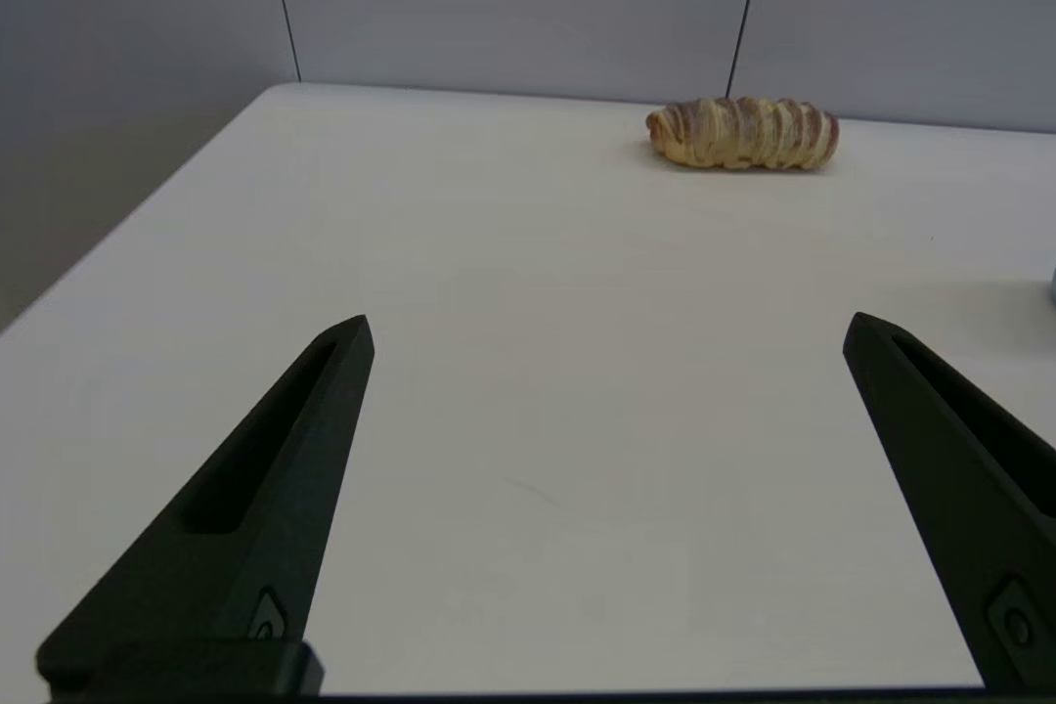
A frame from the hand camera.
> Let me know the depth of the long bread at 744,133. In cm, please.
47.6 centimetres
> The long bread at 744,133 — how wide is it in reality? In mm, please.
55 millimetres
